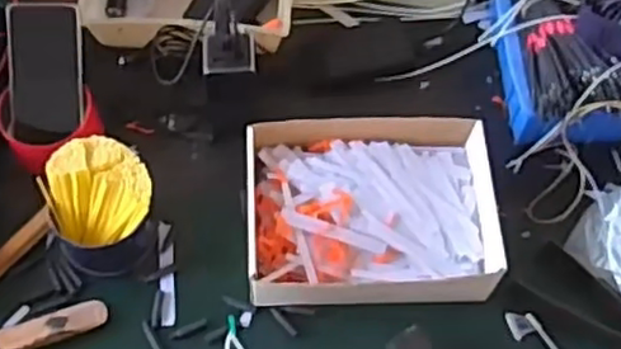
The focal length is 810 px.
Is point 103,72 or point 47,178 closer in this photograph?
point 47,178

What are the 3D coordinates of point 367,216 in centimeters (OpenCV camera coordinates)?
(5.7, 4.2, 82.1)

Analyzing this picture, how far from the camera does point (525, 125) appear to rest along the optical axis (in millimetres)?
890

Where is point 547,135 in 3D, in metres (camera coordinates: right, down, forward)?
(0.248, -0.041, 0.864)

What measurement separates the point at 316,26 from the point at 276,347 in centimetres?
40.2

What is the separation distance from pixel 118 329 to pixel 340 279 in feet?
0.75

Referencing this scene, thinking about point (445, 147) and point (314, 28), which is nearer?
point (445, 147)

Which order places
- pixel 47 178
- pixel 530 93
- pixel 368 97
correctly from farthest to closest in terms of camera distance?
pixel 368 97, pixel 530 93, pixel 47 178

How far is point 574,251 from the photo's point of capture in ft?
2.78

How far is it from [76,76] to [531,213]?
0.51m

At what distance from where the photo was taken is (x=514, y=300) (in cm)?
83.4

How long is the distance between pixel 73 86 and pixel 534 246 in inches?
20.47

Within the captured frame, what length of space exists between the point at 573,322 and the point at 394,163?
9.39 inches

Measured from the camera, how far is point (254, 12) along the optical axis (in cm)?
100.6

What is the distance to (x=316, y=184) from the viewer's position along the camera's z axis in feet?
2.72

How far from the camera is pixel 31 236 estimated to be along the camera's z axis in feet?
2.76

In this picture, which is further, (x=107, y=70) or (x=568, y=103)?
(x=107, y=70)

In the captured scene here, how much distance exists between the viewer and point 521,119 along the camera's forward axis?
0.90 metres

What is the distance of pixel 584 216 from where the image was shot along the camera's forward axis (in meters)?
0.86

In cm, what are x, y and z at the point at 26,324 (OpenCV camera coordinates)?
(-28.1, 14.8, 78.6)

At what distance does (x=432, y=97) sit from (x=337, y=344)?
12.83 inches

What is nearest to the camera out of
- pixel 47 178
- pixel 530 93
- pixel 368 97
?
pixel 47 178

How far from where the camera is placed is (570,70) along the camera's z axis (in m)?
0.85
